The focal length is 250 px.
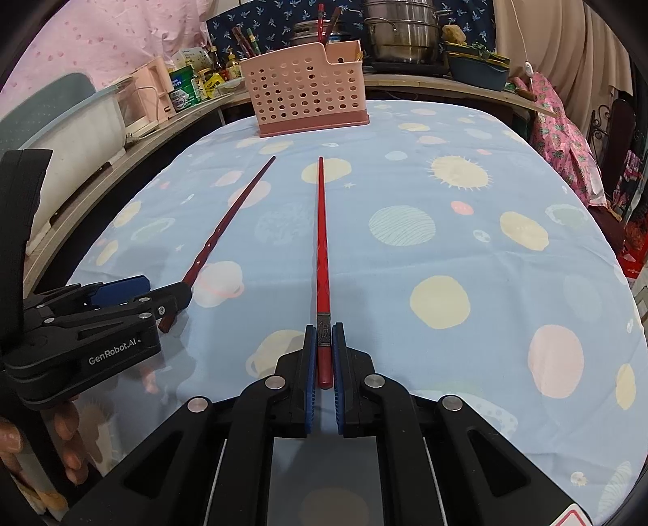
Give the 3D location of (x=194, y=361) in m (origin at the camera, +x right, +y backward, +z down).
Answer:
(-0.079, -0.130, 0.054)

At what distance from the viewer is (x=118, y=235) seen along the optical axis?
26.2 cm

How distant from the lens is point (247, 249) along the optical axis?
187 mm

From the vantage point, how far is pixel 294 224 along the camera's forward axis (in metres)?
0.195

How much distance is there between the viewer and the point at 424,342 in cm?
11.7

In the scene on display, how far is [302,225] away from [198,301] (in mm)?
97

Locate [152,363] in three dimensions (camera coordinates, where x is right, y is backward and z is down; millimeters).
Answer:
(-117, -131, 62)

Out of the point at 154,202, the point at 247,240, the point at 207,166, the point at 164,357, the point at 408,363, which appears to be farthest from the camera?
the point at 207,166

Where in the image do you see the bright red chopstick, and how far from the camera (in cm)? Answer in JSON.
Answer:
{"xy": [322, 242], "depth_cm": 17.1}

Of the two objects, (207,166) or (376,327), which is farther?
(207,166)

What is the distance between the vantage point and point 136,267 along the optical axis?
203mm

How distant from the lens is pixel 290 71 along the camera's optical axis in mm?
281

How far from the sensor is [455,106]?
41.1 centimetres

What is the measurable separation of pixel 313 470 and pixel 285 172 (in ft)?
0.873

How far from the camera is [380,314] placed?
13.3 centimetres

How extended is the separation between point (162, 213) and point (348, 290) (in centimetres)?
26.4

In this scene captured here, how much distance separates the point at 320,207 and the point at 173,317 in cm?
14.1

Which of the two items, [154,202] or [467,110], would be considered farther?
[467,110]
